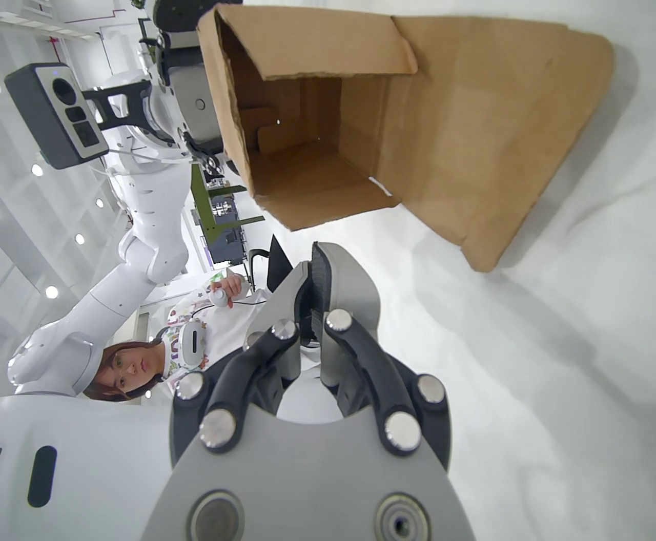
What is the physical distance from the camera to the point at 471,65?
0.083 m

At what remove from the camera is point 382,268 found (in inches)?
7.26

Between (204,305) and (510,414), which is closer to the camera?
(510,414)

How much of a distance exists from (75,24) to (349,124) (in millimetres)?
7093

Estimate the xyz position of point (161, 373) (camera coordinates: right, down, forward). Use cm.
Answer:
(-53.0, 40.0, 76.6)

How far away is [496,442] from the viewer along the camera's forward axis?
0.121 metres

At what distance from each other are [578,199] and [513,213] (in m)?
0.020

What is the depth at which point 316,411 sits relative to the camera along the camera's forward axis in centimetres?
44.2

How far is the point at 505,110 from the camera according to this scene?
7.7 centimetres

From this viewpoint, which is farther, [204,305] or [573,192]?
[204,305]

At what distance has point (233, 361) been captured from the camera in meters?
0.070

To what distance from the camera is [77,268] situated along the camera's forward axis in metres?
4.197

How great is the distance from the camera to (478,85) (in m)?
0.083

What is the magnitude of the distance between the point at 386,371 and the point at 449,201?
0.081 m

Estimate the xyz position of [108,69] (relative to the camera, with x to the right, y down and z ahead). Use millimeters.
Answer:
(-4246, -3584, 4456)

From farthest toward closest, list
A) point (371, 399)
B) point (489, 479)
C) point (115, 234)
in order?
1. point (115, 234)
2. point (489, 479)
3. point (371, 399)

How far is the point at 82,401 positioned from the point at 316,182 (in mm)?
491

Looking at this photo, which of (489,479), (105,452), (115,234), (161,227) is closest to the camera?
(489,479)

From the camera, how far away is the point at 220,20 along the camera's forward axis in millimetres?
89

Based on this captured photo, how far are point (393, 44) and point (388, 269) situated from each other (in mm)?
127

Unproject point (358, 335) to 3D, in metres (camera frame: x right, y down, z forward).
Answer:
(0.011, 0.027, 0.078)

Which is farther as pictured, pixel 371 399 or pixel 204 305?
pixel 204 305

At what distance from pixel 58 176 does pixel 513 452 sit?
648.6 cm
